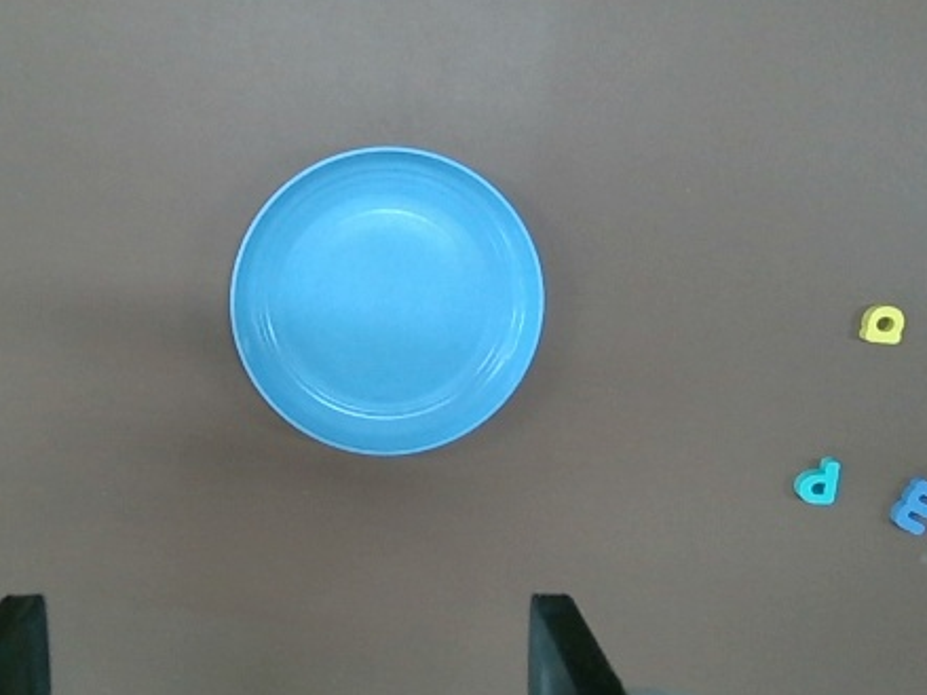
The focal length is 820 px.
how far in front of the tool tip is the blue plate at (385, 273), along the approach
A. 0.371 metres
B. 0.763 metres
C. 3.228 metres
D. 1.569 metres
A
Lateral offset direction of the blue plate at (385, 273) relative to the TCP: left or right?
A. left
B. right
B
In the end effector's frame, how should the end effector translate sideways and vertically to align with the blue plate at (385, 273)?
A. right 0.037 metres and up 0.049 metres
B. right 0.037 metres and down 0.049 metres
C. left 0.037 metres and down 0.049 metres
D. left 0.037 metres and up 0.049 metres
A
